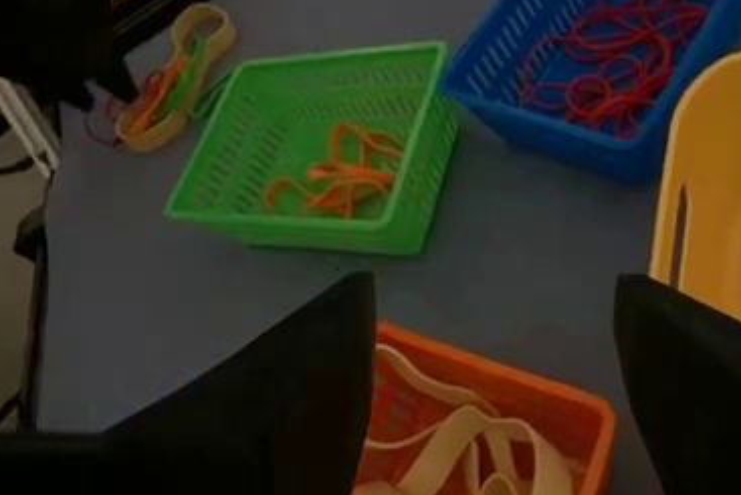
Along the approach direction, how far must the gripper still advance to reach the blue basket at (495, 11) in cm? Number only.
25.8
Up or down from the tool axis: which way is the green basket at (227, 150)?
down
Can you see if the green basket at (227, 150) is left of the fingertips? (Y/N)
Y.
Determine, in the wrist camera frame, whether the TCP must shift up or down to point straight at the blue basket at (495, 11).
up
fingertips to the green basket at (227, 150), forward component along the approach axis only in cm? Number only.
28.6
